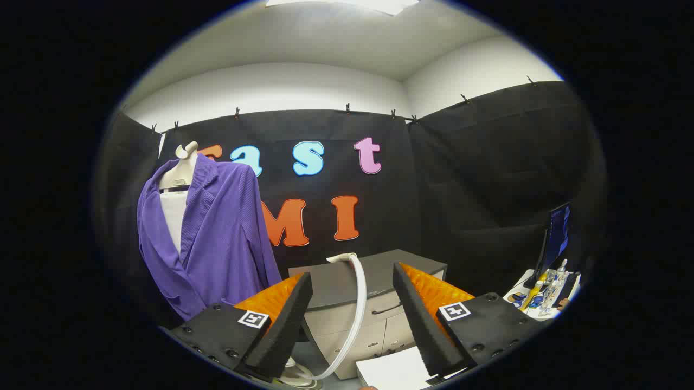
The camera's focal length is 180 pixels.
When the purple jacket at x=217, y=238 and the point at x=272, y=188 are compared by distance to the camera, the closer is the purple jacket at x=217, y=238.
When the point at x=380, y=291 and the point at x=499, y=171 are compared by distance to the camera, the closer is the point at x=380, y=291.
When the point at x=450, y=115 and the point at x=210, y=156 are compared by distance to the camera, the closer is the point at x=210, y=156.
